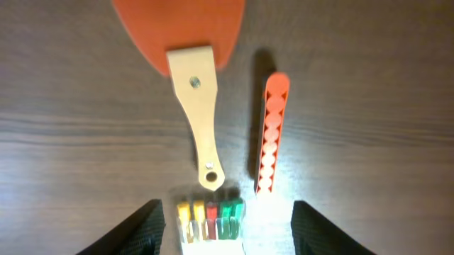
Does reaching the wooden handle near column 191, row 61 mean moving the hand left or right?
left
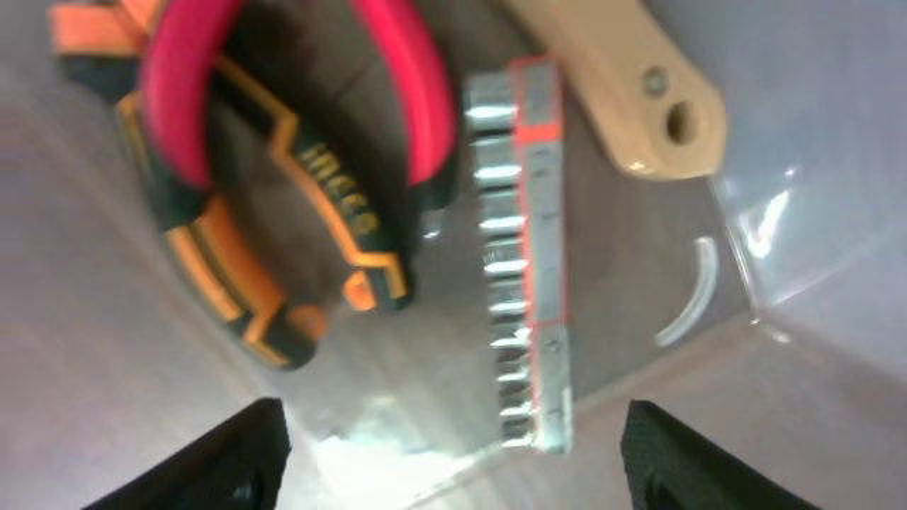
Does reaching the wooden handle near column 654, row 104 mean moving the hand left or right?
right
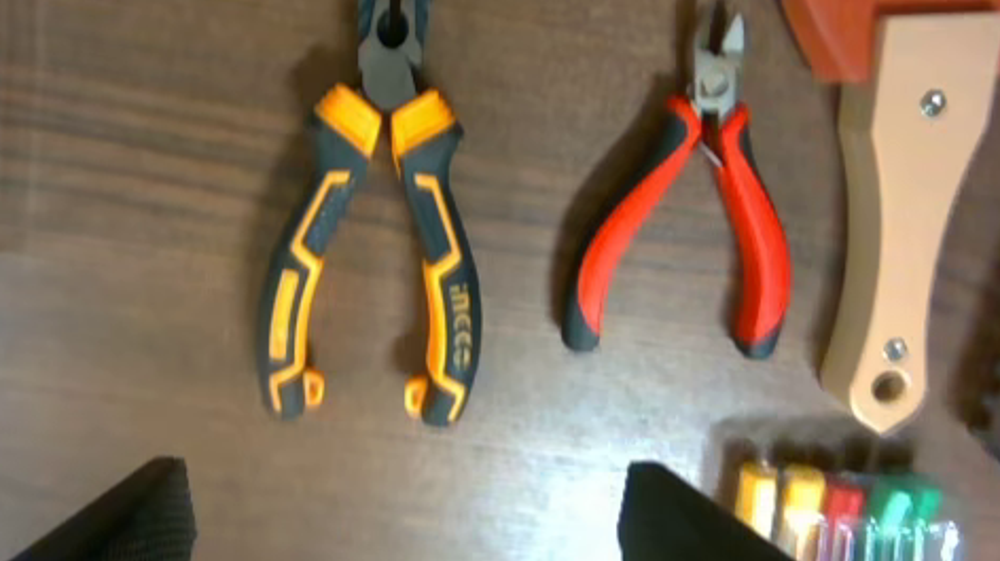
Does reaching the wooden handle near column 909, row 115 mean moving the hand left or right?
right
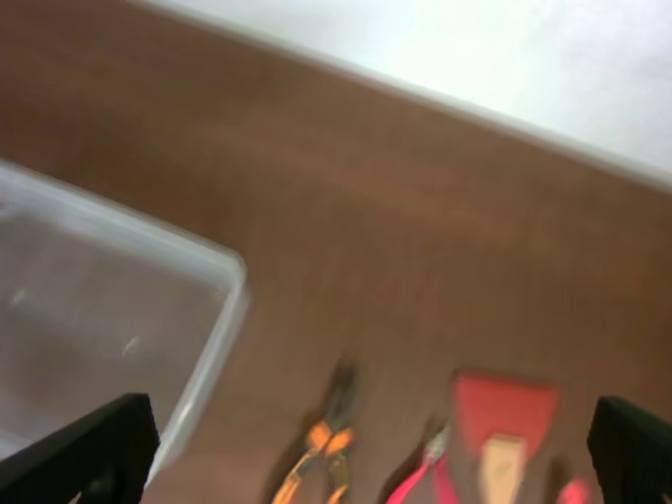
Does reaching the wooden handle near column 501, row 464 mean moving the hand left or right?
right
